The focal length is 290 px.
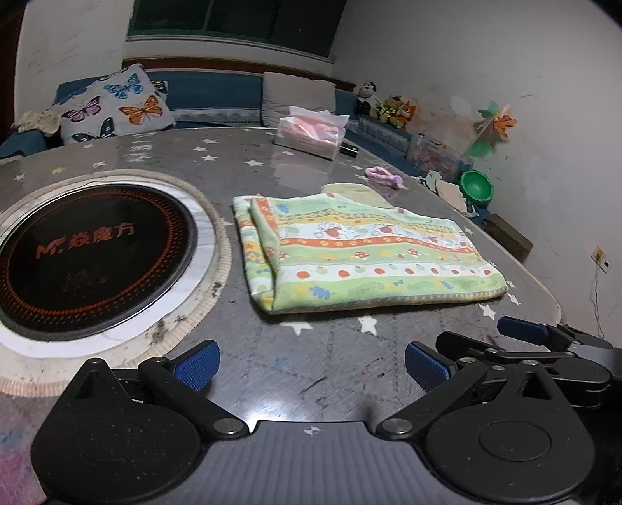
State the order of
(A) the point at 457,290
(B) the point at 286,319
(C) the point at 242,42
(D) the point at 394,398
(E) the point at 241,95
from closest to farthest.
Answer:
(D) the point at 394,398
(B) the point at 286,319
(A) the point at 457,290
(E) the point at 241,95
(C) the point at 242,42

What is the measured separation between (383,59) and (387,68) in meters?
0.119

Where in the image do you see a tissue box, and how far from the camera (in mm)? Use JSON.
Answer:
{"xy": [311, 131], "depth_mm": 502}

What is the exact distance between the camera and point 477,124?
157.5 centimetres

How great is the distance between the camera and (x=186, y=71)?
1.444 meters

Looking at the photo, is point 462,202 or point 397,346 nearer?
point 397,346

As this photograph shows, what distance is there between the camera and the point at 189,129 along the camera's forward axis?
502mm

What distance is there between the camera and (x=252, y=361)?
179mm

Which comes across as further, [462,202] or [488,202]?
[488,202]

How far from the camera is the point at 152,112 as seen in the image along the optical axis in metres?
1.147

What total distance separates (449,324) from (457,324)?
12 mm

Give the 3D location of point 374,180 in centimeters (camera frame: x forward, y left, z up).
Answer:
(50.1, -11.3, 17.0)

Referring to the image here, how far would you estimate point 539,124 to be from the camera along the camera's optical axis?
120.9cm

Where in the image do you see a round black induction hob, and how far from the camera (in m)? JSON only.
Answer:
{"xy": [89, 252], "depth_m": 0.204}

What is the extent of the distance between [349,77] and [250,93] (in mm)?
1287

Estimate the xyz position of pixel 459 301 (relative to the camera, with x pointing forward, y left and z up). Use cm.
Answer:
(27.8, -15.6, -3.0)

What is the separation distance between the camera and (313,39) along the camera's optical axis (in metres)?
2.279

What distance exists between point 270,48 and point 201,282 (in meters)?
2.730

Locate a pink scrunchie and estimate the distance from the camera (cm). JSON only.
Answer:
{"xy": [383, 176], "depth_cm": 48.9}

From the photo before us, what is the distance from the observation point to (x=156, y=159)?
36.5cm

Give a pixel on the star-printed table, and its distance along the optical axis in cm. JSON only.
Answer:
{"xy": [311, 372], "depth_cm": 18.4}
